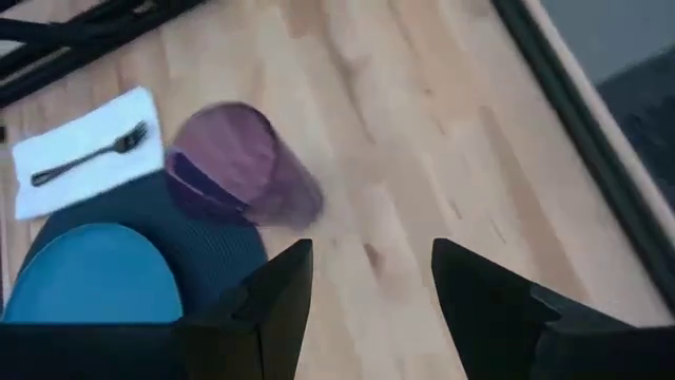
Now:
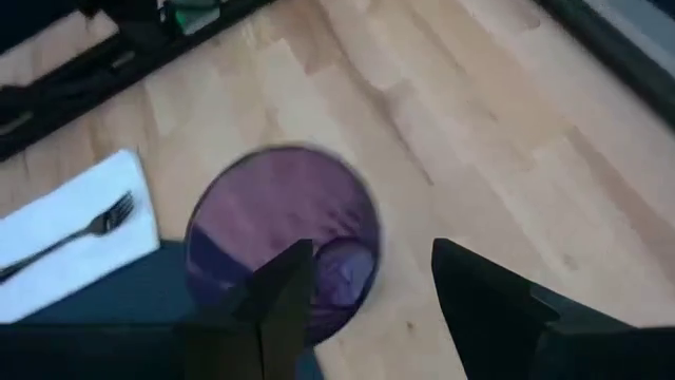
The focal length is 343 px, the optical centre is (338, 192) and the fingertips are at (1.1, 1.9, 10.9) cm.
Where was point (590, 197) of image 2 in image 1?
[485, 168]
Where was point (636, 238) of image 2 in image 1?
[514, 210]
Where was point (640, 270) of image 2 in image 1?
[512, 236]
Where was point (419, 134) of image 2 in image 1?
[369, 100]
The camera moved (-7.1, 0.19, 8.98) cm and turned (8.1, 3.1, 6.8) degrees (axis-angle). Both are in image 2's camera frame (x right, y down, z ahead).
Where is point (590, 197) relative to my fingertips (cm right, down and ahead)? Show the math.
In image 1: (485, 168)
Lens distortion: small
With the camera's turn undone = (485, 168) rotated by (-8.1, -3.1, -6.8) degrees = (462, 201)
Shift in x = 462 − 590 = -128 px
Pixels from centre = 462 − 338 = 124 px
Depth = (focal length × move right − pixels from centre × move ahead) / shift = (343 × (-7.1) − 124 × 8.98) / (-128) = (-2435.3 − 1113.52) / (-128) = -3548.82 / (-128) = 27.7 cm
Right of the camera ≈ 20.6 cm
Down from the camera ≈ 0.5 cm
From the fingertips = (right, down, depth) − fingertips = (20.6, 0.5, 27.7) − (1.1, 1.9, 10.9) = (19.5, -1.4, 16.8) cm
Between the fingers? no
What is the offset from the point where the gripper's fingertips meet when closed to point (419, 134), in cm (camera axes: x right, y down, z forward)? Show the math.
In image 1: (369, 100)
Lens distortion: small
With the camera's turn undone = (369, 100) rotated by (-8.1, -3.1, -6.8) degrees = (342, 149)
Shift in x = 342 − 419 = -77 px
Pixels from centre = 342 − 338 = 4 px
Depth = (focal length × move right − pixels from centre × move ahead) / shift = (343 × (-7.1) − 4 × 8.98) / (-77) = (-2435.3 − 35.92) / (-77) = -2471.22 / (-77) = 32.1 cm
Right of the camera = (x − centre x) × depth / focal length = (419 − 338) × 32.1 / 343 = 7.6 cm
Down from the camera = (y − centre y) × depth / focal length = (134 − 192) × 32.1 / 343 = -5.4 cm
From the fingertips = (right, down, depth) − fingertips = (7.6, -5.4, 32.1) − (1.1, 1.9, 10.9) = (6.5, -7.3, 21.2) cm
Between the fingers? no
